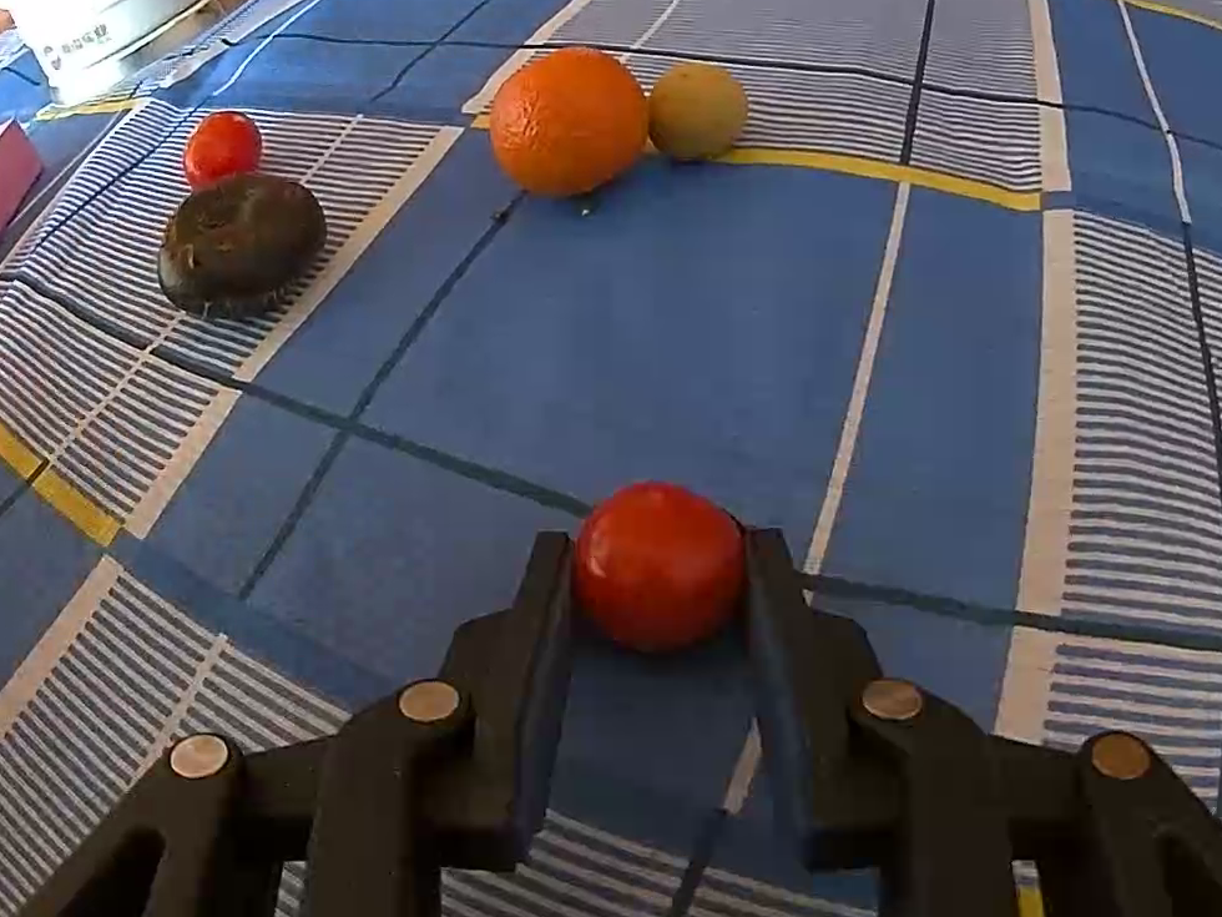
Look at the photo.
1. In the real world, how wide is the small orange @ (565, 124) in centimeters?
3.8
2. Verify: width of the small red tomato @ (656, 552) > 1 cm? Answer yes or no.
Yes
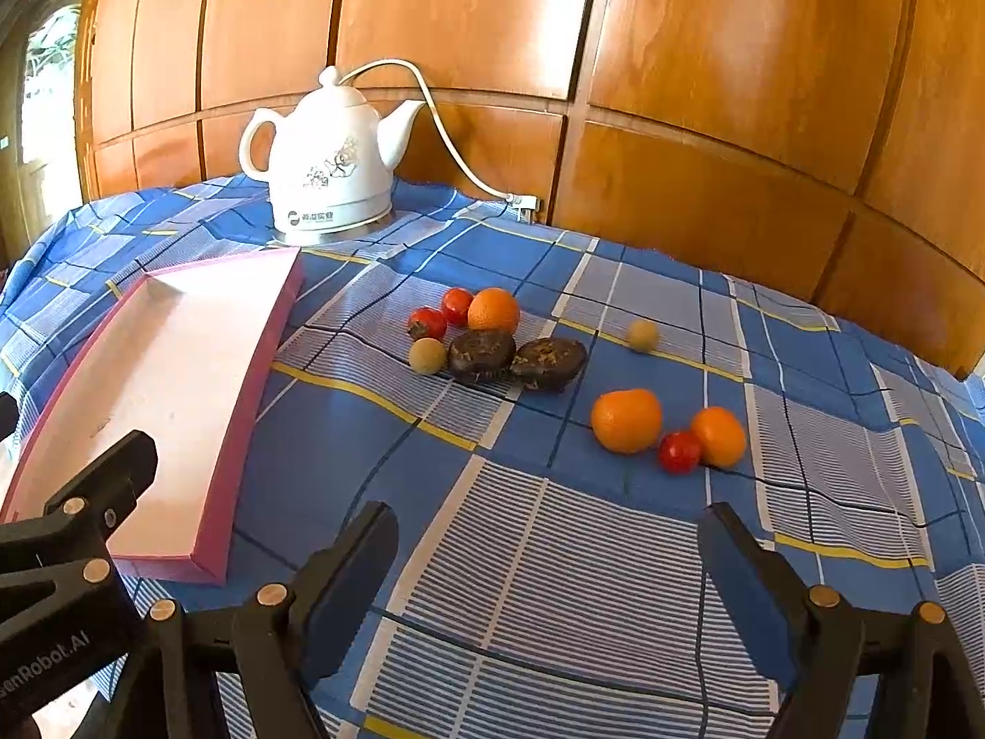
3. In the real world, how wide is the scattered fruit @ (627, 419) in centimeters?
4.1
